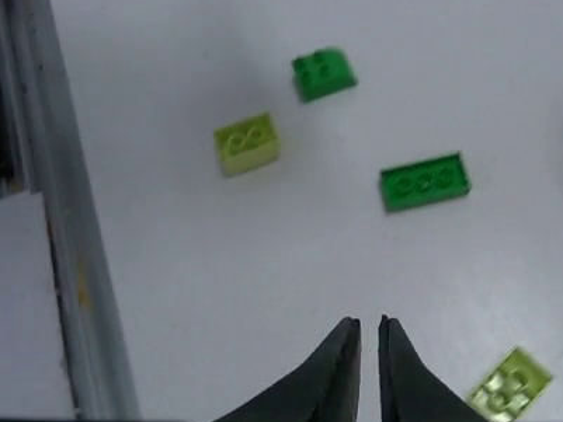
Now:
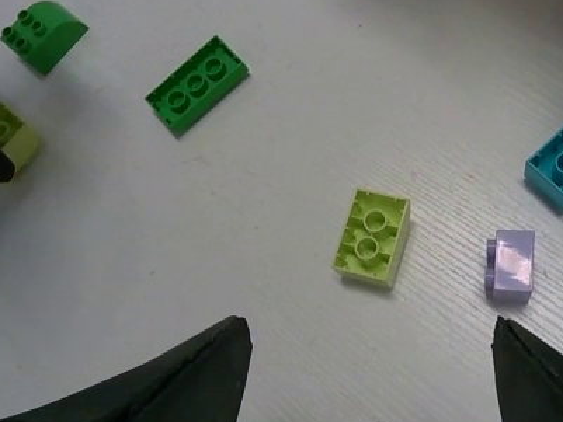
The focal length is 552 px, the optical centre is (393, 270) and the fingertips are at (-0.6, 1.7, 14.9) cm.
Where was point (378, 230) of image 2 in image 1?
[518, 388]
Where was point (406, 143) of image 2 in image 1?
out of view
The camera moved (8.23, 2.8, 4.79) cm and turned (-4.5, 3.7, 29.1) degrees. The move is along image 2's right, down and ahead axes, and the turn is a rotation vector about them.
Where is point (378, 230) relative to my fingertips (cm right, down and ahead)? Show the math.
In image 1: (518, 388)
Lens distortion: small
With the camera's turn undone = (518, 388) rotated by (4.5, -3.7, -29.1) degrees = (511, 279)
Shift in x = 511 - 378 = 133 px
Pixels from centre = 511 - 393 = 118 px
Depth = (focal length × move right - pixels from centre × move ahead) / shift = (552 × 8.23 - 118 × 4.79) / 133 = (4542.96 - 565.22) / 133 = 3977.74 / 133 = 29.9 cm
Right of the camera = (x - centre x) × depth / focal length = (378 - 393) × 29.9 / 552 = -0.8 cm
Down from the camera = (y - centre y) × depth / focal length = (230 - 270) × 29.9 / 552 = -2.2 cm
From the fingertips = (right, down, depth) - fingertips = (-0.8, -2.2, 29.9) - (-0.6, 1.7, 14.9) = (-0.2, -3.9, 15.0) cm
Is that point where the fingertips would close? no
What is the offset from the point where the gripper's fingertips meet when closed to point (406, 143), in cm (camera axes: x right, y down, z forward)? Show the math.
In image 1: out of view, so can't triangulate
Depth ≈ 33.3 cm
Right of the camera = (x - centre x) × depth / focal length = (406 - 393) × 33.3 / 552 = 0.8 cm
Down from the camera = (y - centre y) × depth / focal length = (143 - 270) × 33.3 / 552 = -7.7 cm
From the fingertips = (right, down, depth) - fingertips = (0.8, -7.7, 33.3) - (-0.6, 1.7, 14.9) = (1.4, -9.4, 18.4) cm
Is that point where the fingertips would close? no
